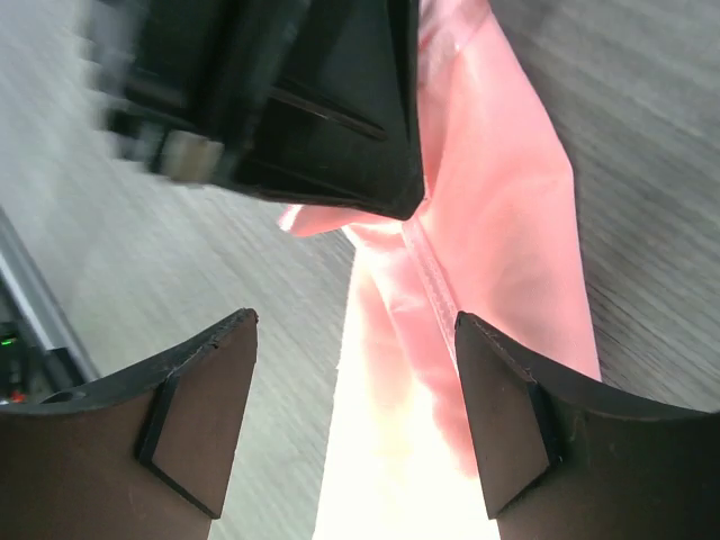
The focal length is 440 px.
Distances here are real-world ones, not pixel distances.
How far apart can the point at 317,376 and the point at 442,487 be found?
0.255 feet

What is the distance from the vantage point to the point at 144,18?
0.206 ft

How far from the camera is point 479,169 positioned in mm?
159

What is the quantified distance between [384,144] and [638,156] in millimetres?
84

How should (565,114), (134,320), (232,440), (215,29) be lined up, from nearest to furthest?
1. (215,29)
2. (232,440)
3. (565,114)
4. (134,320)

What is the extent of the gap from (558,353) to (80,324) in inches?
13.59

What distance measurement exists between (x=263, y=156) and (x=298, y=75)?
0.80 inches

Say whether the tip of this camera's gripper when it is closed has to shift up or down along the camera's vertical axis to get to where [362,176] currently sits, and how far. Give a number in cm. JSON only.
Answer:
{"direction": "up", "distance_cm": 4.5}

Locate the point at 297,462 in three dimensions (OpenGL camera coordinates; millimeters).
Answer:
(-34, -102, -230)

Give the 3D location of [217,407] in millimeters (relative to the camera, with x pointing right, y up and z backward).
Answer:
(-37, -35, -111)

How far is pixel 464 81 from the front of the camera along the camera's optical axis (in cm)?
15.5

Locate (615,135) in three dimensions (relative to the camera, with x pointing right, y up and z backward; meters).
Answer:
(0.084, 0.044, -0.144)

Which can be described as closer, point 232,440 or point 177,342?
point 232,440

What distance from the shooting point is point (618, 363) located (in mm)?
149

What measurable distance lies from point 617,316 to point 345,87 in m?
0.116

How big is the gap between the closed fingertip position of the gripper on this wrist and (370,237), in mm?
46

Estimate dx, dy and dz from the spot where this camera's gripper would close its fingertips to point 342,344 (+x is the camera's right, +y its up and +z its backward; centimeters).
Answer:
(-0.6, -1.7, -5.7)

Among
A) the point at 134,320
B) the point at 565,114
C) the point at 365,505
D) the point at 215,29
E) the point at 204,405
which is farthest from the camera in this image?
the point at 134,320

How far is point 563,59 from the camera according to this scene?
15.0 centimetres

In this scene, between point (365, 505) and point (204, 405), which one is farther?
point (365, 505)

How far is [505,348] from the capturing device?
0.107m

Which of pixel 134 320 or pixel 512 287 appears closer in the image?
pixel 512 287

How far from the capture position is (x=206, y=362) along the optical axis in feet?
0.337

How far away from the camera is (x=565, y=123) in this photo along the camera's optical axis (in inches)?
5.96

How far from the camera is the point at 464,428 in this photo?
16.7 cm

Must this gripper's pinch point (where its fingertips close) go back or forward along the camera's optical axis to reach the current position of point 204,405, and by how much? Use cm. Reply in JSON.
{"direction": "back", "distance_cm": 4.8}

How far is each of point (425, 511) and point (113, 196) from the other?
0.911 ft
